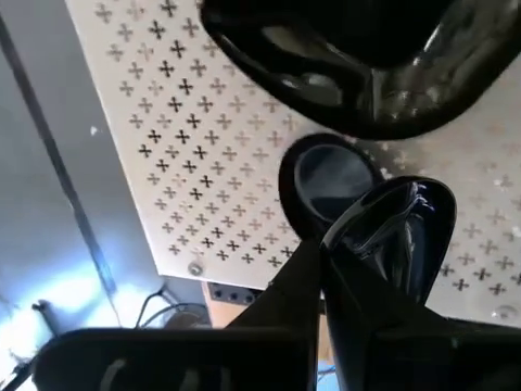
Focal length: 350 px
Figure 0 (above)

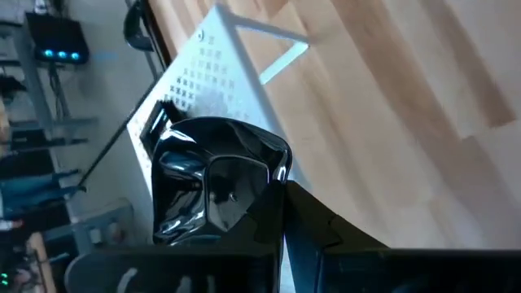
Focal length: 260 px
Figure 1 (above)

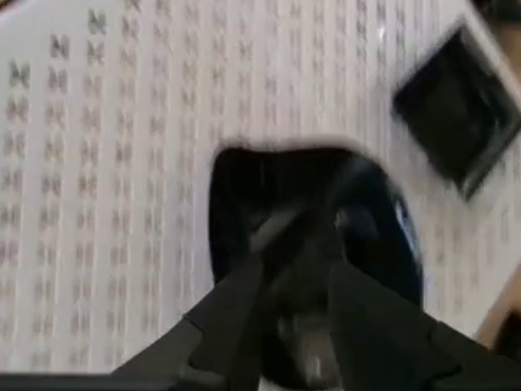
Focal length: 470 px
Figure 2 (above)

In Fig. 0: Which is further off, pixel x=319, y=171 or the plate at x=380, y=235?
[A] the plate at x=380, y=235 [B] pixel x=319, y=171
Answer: [B]
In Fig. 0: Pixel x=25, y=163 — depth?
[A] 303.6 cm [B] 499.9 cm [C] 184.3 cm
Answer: [C]
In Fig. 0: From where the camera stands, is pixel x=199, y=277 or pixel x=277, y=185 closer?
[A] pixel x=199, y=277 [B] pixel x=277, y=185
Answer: [B]
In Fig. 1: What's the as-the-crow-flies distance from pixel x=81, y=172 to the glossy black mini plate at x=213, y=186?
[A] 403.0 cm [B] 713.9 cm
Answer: [A]
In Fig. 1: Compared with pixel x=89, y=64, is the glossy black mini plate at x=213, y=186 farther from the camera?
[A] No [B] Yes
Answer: [A]
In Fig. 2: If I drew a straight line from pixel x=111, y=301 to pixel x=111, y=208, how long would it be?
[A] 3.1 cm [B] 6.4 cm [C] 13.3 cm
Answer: [A]
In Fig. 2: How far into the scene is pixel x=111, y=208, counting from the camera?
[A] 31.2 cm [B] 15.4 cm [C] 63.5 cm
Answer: [B]
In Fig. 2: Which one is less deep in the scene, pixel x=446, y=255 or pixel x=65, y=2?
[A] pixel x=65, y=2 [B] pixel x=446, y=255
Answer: [A]
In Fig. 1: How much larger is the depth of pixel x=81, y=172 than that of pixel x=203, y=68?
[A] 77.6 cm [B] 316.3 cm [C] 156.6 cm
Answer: [B]
